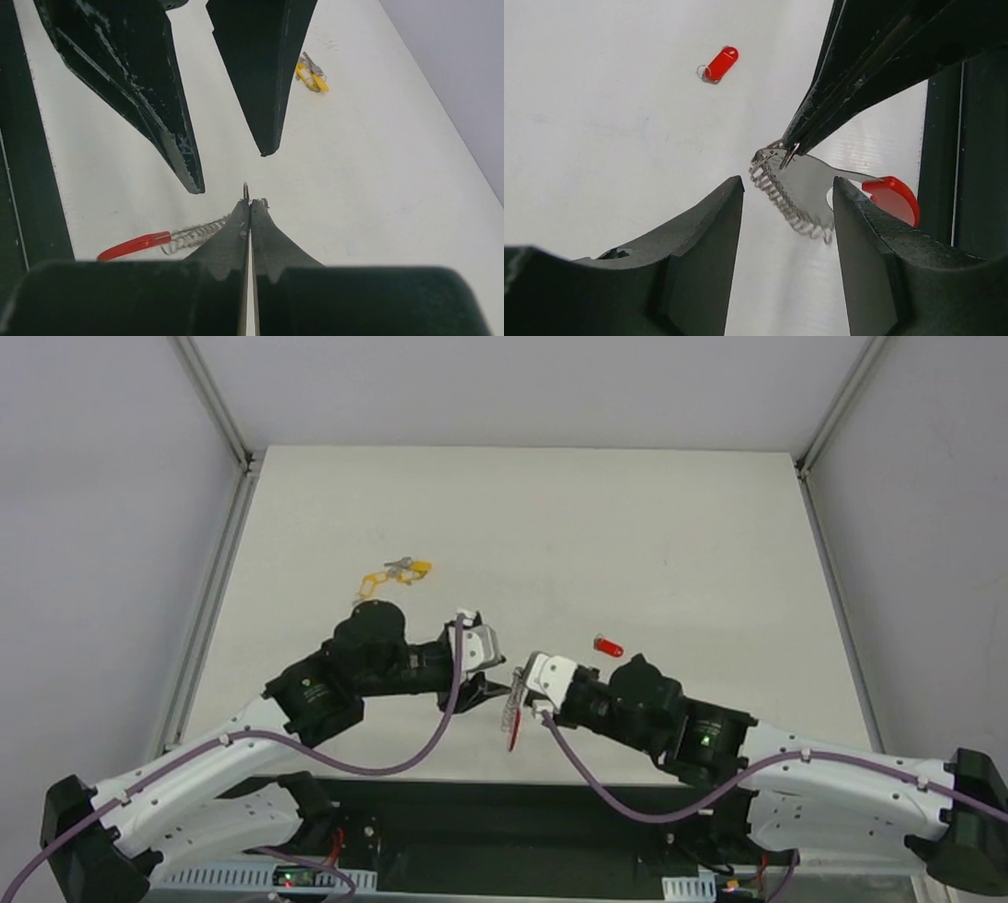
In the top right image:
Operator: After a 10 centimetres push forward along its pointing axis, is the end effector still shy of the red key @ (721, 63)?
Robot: yep
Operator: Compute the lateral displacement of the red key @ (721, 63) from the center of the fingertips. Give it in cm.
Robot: 7.8 centimetres left
